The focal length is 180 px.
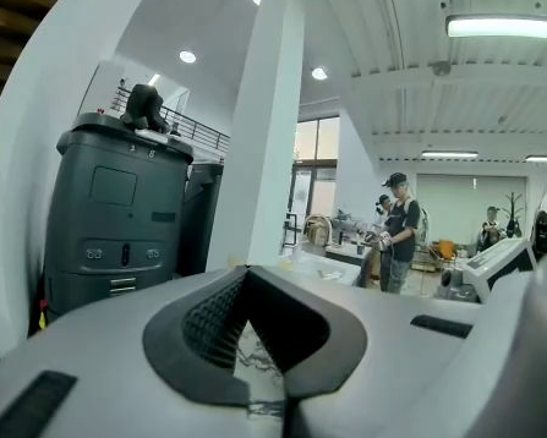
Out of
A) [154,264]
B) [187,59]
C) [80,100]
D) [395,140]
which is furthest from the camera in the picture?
[187,59]

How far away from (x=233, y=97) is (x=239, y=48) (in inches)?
91.02

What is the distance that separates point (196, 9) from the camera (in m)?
2.241

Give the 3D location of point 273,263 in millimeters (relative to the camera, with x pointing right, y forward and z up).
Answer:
(2, 838, -199)

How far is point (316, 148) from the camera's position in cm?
627.2

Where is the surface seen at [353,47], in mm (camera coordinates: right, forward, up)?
(971, 1431, 1796)

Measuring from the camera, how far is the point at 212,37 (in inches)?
122.91

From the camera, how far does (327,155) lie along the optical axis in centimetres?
608.3

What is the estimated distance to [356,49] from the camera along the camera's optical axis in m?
1.460

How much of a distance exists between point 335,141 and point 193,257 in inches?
242.73

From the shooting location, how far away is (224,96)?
5.691 meters

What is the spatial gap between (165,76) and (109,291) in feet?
22.469

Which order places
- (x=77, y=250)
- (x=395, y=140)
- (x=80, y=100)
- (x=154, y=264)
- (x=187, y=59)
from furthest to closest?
(x=187, y=59) → (x=395, y=140) → (x=80, y=100) → (x=154, y=264) → (x=77, y=250)

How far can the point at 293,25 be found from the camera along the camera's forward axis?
676 mm

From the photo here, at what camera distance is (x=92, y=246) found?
476mm

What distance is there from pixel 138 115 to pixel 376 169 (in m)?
5.948

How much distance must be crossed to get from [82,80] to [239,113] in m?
1.242

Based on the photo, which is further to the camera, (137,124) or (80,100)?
(80,100)

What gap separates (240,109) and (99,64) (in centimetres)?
167.6

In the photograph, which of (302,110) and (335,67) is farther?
(302,110)

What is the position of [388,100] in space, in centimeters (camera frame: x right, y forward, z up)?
(188.3, 232.8, 171.6)

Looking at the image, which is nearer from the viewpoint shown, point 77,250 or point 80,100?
point 77,250

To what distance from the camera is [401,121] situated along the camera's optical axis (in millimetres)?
2842
